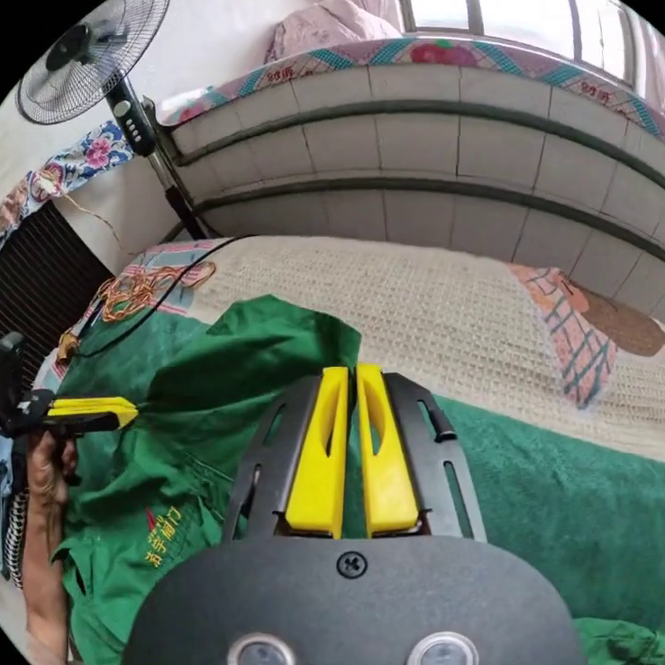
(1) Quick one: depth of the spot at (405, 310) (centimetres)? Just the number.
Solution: 34.5
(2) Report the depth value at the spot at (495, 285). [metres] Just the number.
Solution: 0.338
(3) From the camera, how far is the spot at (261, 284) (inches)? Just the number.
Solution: 18.4
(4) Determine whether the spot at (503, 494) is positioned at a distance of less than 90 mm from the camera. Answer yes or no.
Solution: No
